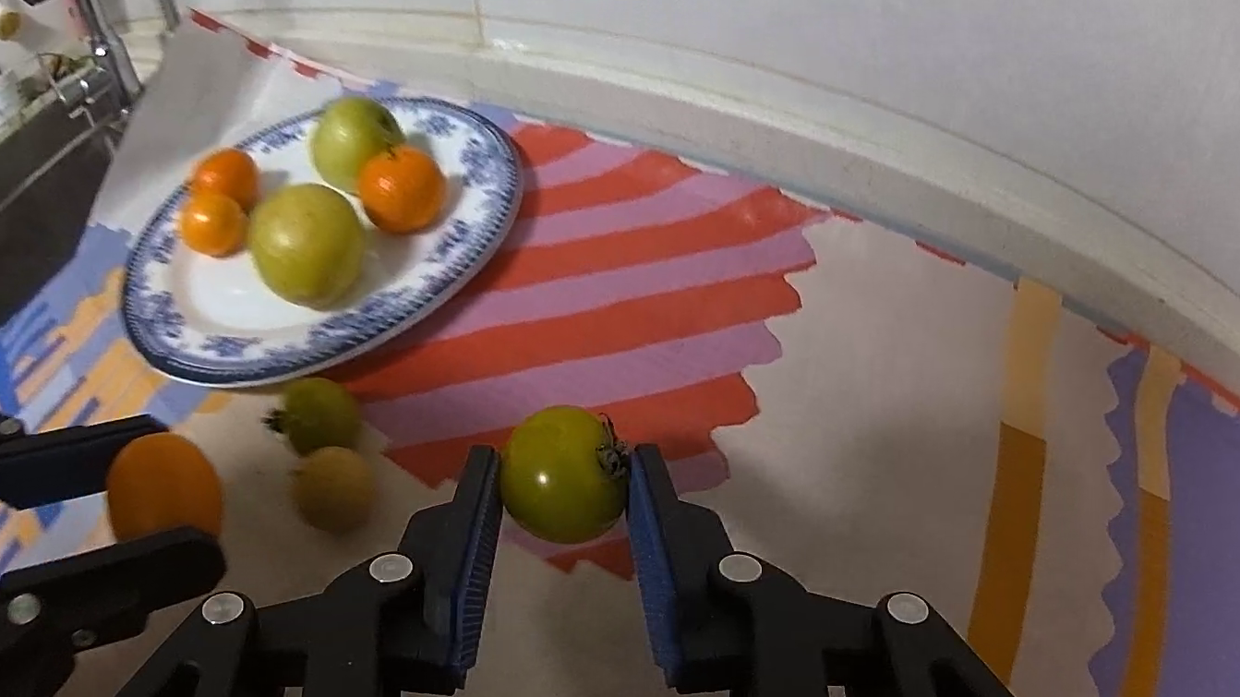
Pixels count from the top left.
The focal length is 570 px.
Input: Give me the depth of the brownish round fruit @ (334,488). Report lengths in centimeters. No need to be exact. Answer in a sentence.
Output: Looking through the camera, the brownish round fruit @ (334,488) is about 15 centimeters away.
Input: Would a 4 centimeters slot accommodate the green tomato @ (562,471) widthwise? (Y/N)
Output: Y
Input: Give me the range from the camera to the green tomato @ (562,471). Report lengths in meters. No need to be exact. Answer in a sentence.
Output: Looking through the camera, the green tomato @ (562,471) is about 0.11 meters away.
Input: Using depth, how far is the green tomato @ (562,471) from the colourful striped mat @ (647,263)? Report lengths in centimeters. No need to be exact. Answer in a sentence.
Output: The real-world distance between the green tomato @ (562,471) and the colourful striped mat @ (647,263) is approximately 14 centimeters.
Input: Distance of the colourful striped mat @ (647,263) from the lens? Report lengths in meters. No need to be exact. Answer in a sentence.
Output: The distance from the camera to the colourful striped mat @ (647,263) is 0.24 meters.
